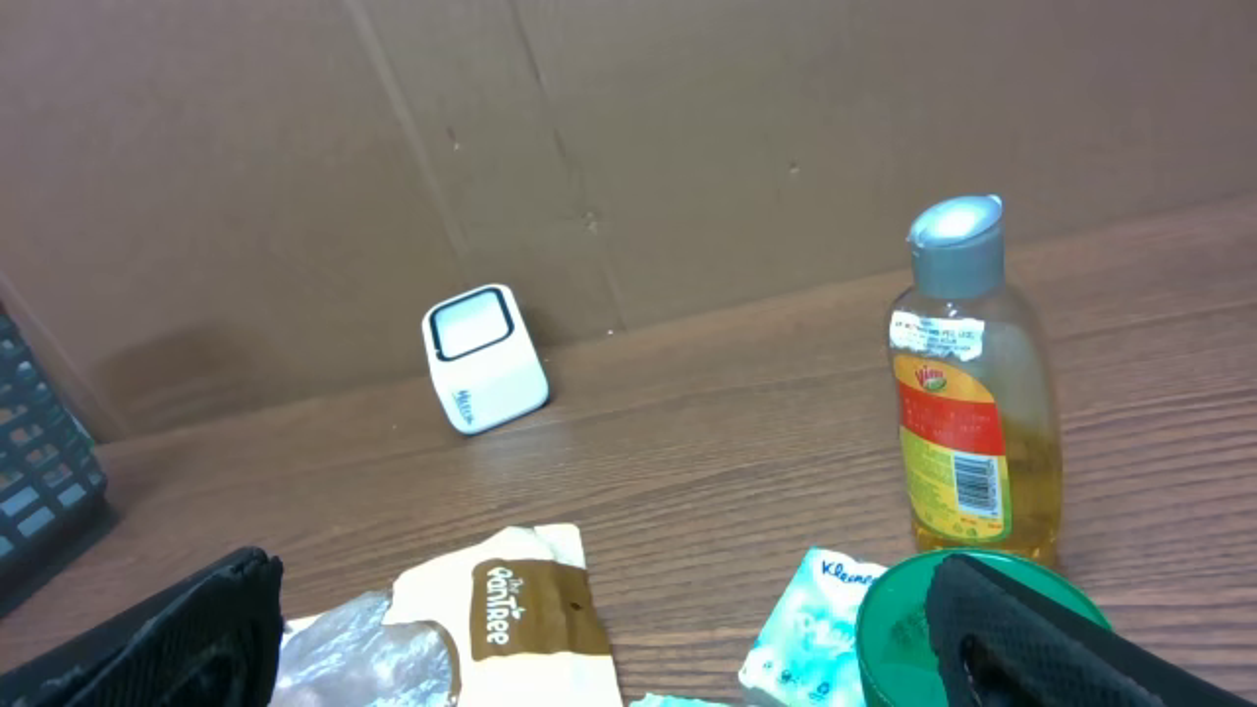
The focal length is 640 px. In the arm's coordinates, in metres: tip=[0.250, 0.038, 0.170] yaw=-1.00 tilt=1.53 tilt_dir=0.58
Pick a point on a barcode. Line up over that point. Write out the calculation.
Barcode: at (975, 470)
Spot straight below the gripper: below the image
Offset right in the image ≈ 0.109 m
Offset up in the image ≈ 0.136 m
Image right, in the arm's axes = (cos(yaw), sin(yaw)) = (cos(-1.00), sin(-1.00)) = (0.540, -0.841)
Image up, in the arm's axes = (-sin(yaw), cos(yaw)) = (0.841, 0.540)
Move = offset right × image right + offset up × image up = 0.109 × (0.540, -0.841) + 0.136 × (0.841, 0.540) = (0.173, -0.018) m
Target = tip + move = (0.250, 0.038) + (0.173, -0.018) = (0.423, 0.020) m
Length of the move = √(0.173² + (-0.018)²) = 0.174 m
Already lined up (within 0.02 m)? 0.174 ≥ 0.02, so no
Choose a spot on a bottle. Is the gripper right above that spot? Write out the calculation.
Bottle: at (979, 425)
Spot straight below the gripper: below the image
Offset right in the image ≈ 0.111 m
Offset up in the image ≈ 0.134 m
Image right, in the arm's axes = (cos(yaw), sin(yaw)) = (cos(-1.00), sin(-1.00)) = (0.540, -0.841)
Image up, in the arm's axes = (-sin(yaw), cos(yaw)) = (0.841, 0.540)
Move = offset right × image right + offset up × image up = 0.111 × (0.540, -0.841) + 0.134 × (0.841, 0.540) = (0.173, -0.021) m
Target = tip + move = (0.250, 0.038) + (0.173, -0.021) = (0.423, 0.017) m
Length of the move = √(0.173² + (-0.021)²) = 0.174 m
Lined up (within 0.02 m)? 0.174 ≥ 0.02, so no
